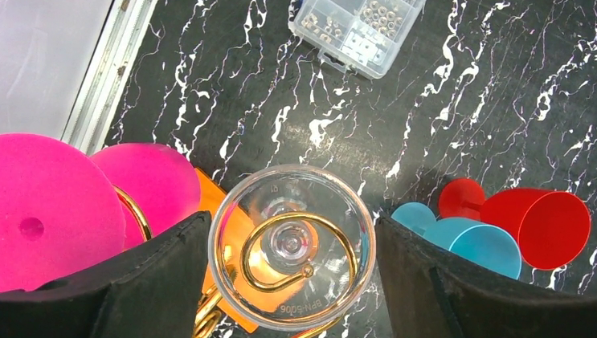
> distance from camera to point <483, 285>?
around 7.3 cm
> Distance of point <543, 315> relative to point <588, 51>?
around 65.7 cm
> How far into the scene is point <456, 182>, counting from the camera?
around 51.2 cm
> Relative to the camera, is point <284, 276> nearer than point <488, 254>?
yes
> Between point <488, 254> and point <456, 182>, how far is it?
around 14.8 cm
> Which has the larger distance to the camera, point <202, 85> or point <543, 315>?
point <202, 85>
